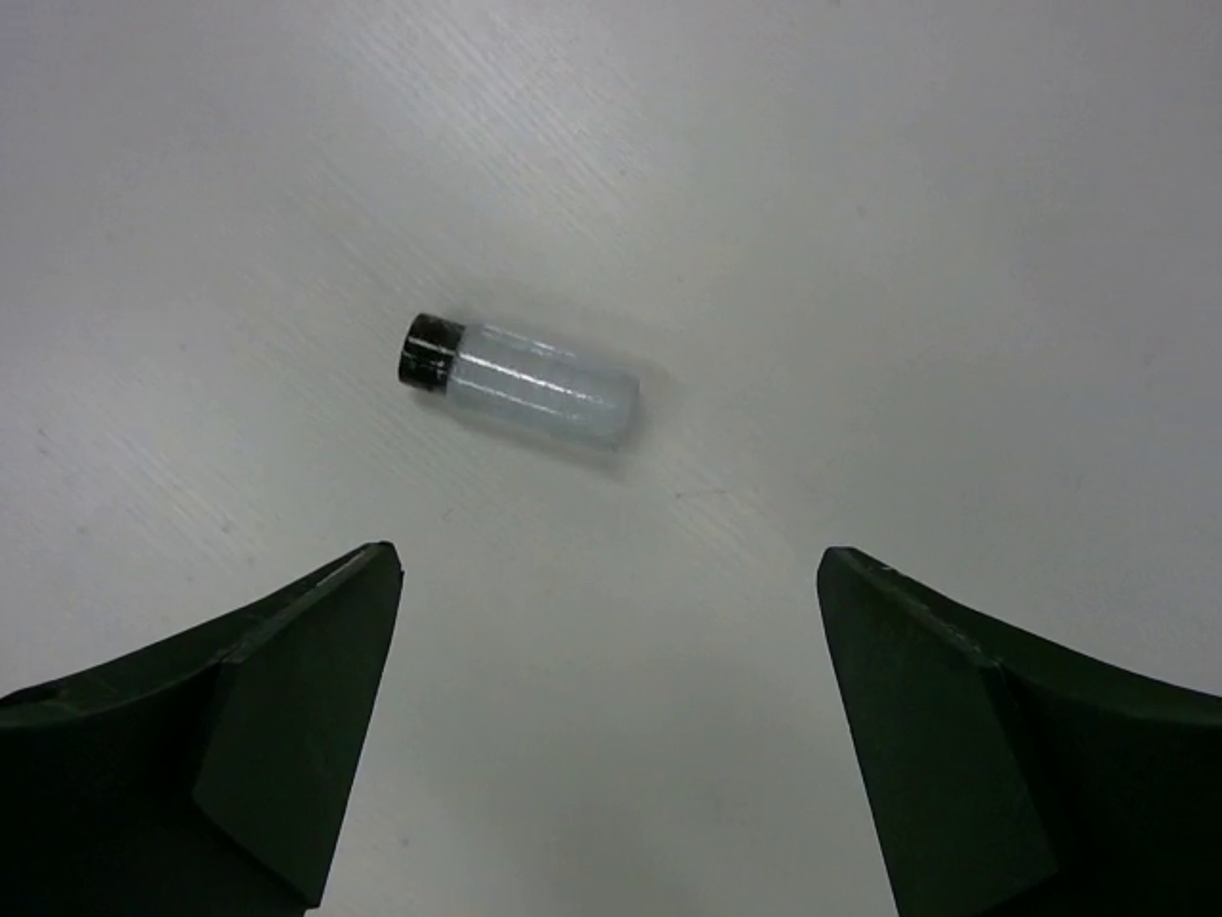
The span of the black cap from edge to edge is 20 mm.
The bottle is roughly 32 mm across.
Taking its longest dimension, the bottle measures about 91 mm.
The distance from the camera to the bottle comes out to 282 mm.
